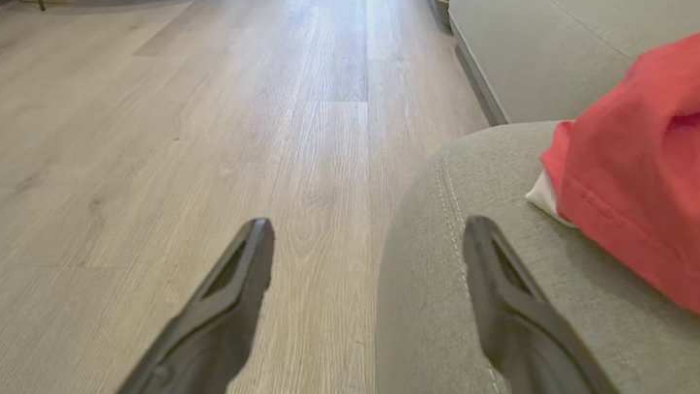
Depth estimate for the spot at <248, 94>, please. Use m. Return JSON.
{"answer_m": 1.244}
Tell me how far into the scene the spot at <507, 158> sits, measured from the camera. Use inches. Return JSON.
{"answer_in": 13.2}
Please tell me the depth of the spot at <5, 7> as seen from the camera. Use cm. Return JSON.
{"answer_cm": 192.8}
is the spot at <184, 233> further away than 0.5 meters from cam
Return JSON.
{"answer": true}
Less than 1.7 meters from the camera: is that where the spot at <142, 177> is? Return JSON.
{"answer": true}
